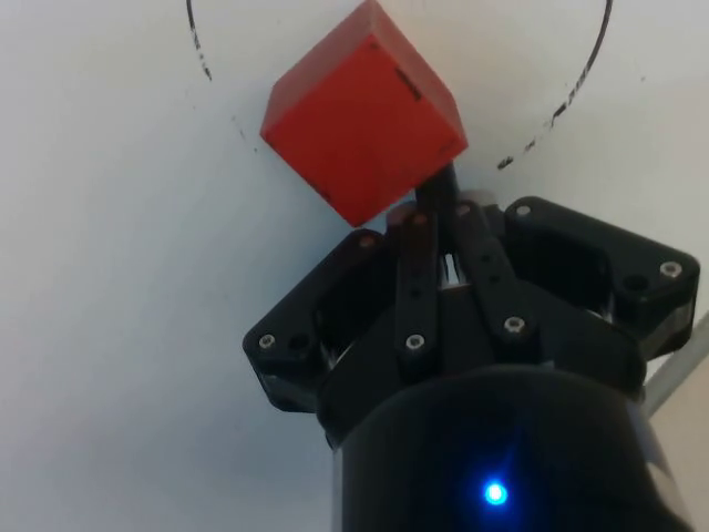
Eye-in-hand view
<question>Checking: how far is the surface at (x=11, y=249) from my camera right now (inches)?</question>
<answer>Approx. 11.2in</answer>
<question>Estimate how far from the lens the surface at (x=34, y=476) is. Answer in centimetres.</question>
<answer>Approx. 38.7cm</answer>
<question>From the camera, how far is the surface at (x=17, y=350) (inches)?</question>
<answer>Approx. 12.8in</answer>
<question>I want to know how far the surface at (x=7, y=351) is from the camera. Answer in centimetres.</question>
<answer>Approx. 32.5cm</answer>
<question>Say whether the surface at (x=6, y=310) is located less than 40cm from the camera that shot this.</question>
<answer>Yep</answer>
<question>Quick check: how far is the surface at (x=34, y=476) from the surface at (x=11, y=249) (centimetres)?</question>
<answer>Approx. 16.6cm</answer>
